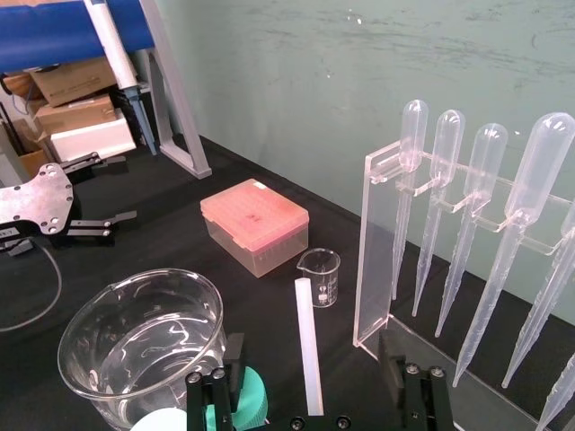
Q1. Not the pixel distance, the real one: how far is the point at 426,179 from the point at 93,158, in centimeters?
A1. ~32.9 cm

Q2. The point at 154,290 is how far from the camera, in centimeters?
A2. ~25.3 cm

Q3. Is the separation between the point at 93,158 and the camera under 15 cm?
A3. No

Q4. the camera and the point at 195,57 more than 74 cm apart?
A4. Yes

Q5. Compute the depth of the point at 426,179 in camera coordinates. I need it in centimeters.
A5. ~21.2 cm

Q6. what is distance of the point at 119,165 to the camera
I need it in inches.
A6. ~14.5 in

